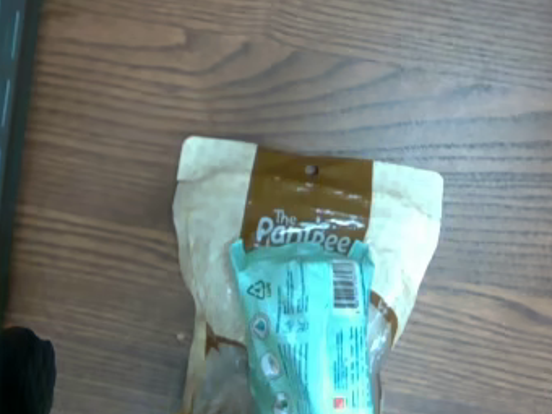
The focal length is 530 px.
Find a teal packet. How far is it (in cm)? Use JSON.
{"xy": [302, 283], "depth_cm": 26.6}
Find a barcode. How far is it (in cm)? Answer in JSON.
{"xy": [346, 268], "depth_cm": 27.5}
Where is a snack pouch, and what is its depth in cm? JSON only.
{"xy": [284, 213], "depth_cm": 28.9}
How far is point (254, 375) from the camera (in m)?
0.251
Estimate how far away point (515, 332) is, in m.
0.312
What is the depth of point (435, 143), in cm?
31.5
